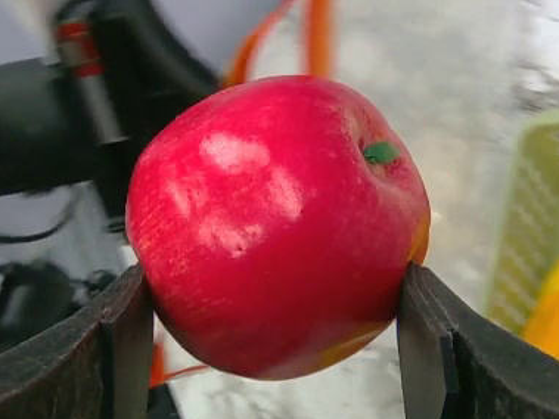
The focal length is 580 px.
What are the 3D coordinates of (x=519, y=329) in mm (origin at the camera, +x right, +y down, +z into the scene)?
(142, 71, 336)

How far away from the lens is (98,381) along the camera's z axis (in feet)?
0.319

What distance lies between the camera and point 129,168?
24.6 cm

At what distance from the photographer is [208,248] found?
0.125m

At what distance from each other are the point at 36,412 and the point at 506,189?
1.009 feet

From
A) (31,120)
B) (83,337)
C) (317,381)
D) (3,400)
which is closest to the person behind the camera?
(3,400)

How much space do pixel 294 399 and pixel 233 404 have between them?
0.061 m

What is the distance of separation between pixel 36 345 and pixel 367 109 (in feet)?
0.313

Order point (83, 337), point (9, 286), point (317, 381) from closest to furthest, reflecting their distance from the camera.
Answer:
point (83, 337), point (317, 381), point (9, 286)

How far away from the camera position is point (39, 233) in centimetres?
83.2

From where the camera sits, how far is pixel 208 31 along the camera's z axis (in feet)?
2.513

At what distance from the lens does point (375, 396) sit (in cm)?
41.3

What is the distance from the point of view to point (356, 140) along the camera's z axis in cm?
13.6

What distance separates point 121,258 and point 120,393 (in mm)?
597

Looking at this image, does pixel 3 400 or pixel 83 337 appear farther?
pixel 83 337

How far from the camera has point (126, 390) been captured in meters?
0.112

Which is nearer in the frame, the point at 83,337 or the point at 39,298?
the point at 83,337

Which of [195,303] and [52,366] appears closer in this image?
[52,366]

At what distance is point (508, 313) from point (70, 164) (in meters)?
0.245

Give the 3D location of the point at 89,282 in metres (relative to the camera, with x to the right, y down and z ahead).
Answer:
(-0.222, 0.085, 0.692)

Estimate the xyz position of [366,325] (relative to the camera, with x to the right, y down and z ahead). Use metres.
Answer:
(0.020, 0.027, 0.134)

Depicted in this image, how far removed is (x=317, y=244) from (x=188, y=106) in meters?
0.139

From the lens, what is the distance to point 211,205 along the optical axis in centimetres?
12.5
